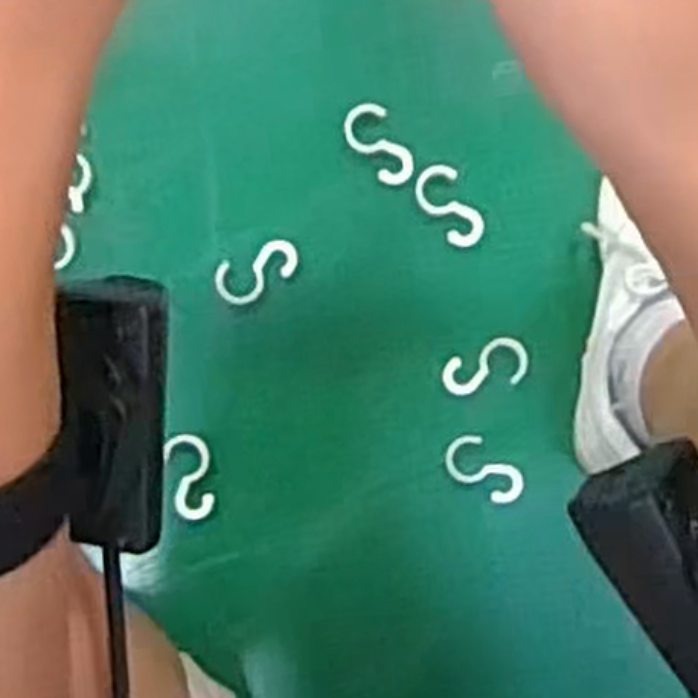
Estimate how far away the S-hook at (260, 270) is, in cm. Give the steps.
Opposite edges: (216, 292), (300, 255)
Real size ≈ 6.3 cm
Apparent size = √((300 − 216)² + (292 − 255)²) = 92 px
Focal length ≈ 1220 px
Distance = focal length × real size ÷ apparent size = 1220 × 6.3 ÷ 92 = 83.5 cm
